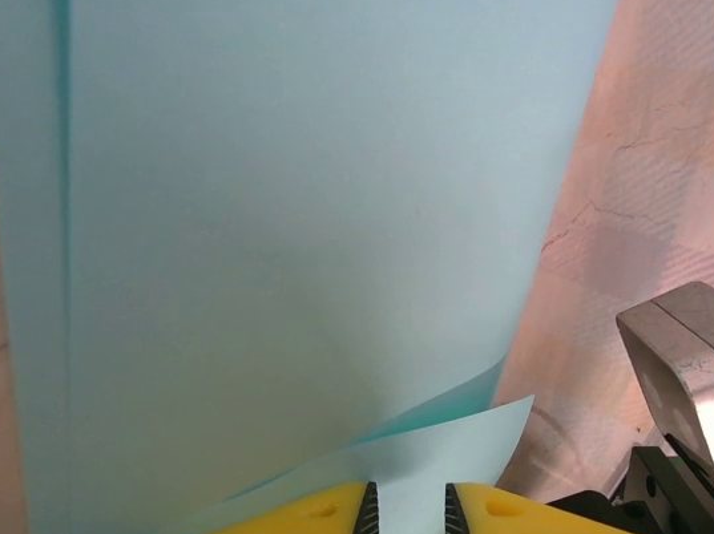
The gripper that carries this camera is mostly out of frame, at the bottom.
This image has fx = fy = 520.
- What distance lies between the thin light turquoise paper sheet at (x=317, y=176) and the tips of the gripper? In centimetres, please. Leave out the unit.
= 6
